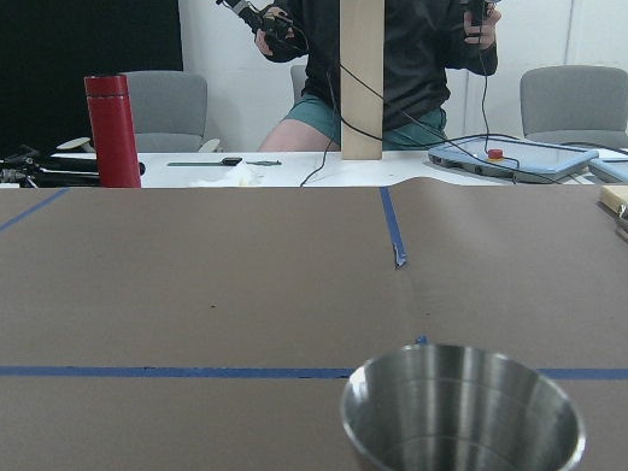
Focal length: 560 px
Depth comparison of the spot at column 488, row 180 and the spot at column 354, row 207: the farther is the spot at column 488, row 180.
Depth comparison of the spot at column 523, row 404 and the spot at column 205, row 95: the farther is the spot at column 205, row 95.
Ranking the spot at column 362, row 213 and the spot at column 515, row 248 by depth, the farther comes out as the spot at column 362, row 213.
